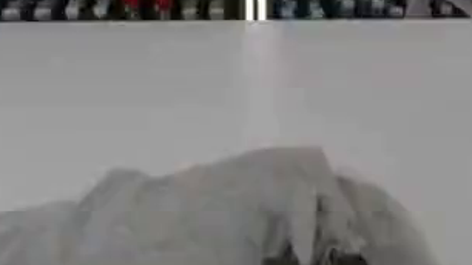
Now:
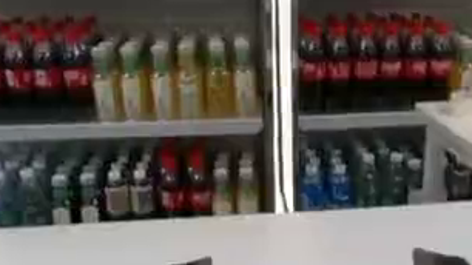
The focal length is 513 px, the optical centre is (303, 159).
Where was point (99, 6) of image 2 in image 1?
out of view
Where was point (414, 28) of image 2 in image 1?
out of view
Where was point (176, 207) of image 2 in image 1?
hidden
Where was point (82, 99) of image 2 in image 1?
out of view
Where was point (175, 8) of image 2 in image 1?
out of view
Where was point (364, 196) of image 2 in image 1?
hidden
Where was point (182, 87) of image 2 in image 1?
out of view
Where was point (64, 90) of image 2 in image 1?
out of view
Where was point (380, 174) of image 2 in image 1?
hidden
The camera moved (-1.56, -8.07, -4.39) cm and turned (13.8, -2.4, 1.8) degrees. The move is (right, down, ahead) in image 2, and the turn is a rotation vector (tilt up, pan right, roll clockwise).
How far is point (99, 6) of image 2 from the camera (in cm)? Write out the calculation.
In image 1: out of view, so can't triangulate
Depth ≈ 156.4 cm
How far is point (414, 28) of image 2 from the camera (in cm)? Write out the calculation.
In image 1: out of view, so can't triangulate
Depth ≈ 143.5 cm
